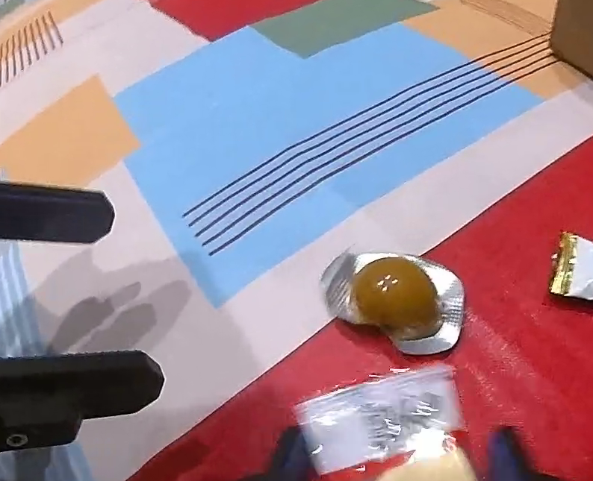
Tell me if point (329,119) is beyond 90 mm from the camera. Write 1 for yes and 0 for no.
1
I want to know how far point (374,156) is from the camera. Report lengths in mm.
about 187 mm
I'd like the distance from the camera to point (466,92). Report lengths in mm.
about 207 mm
